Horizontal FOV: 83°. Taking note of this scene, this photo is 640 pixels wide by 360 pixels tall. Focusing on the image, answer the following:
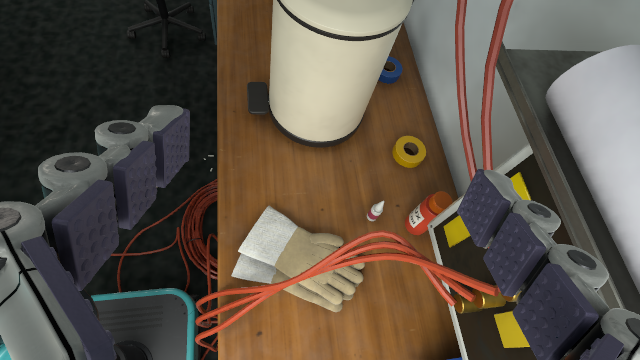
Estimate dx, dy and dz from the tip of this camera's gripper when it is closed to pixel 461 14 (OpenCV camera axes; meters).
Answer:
(0.129, -0.150, 0.193)

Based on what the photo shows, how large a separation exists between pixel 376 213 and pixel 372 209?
12 mm

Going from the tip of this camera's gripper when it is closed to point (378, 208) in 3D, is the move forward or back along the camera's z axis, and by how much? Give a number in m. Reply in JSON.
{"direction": "forward", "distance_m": 0.623}

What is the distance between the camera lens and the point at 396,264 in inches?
31.14

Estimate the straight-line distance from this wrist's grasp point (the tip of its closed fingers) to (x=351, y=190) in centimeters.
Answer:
71.0

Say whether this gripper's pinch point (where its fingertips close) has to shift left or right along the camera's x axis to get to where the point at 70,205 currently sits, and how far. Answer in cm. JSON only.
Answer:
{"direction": "left", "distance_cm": 6.2}

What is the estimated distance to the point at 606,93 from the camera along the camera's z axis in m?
0.292

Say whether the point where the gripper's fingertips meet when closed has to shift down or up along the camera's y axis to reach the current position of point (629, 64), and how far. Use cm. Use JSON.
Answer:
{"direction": "up", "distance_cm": 8.6}

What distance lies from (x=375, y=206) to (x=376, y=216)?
30 millimetres

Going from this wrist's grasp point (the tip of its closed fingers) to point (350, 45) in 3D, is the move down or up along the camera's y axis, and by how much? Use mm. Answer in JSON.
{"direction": "up", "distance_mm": 219}

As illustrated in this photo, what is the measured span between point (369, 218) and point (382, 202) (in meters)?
0.079

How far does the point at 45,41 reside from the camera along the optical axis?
2153 mm

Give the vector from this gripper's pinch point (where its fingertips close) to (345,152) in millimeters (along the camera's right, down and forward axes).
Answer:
(58, -61, 750)

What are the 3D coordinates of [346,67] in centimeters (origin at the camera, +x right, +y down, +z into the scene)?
(4.8, -20.3, 65.3)

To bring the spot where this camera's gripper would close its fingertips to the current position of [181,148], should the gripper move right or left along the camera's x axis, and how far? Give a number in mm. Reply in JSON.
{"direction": "left", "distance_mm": 58}

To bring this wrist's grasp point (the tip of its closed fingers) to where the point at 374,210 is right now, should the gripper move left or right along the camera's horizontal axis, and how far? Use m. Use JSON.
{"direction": "right", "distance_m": 0.113}

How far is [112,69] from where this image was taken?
7.009 ft

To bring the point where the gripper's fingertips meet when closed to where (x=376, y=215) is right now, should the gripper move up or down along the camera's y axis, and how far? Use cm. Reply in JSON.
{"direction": "down", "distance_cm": 8.5}

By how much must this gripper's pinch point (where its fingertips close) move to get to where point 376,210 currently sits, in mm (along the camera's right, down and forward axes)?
(117, 73, 632)

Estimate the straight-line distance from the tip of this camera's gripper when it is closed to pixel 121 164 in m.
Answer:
0.078
